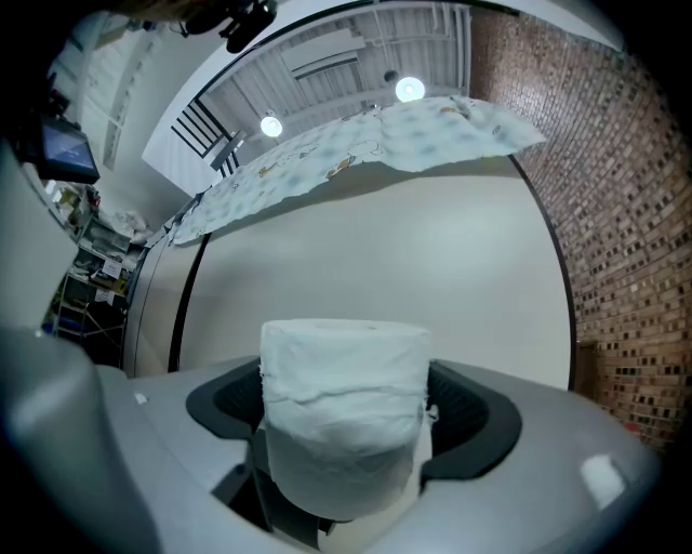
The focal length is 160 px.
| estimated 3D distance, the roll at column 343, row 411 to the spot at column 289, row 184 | 40.4 centimeters. |
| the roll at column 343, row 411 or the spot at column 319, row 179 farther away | The spot at column 319, row 179. |
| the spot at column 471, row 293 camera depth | 15.4 centimeters. |
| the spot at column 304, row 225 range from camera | 29.2 centimeters. |
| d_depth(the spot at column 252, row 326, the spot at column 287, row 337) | 19.7 centimeters. |
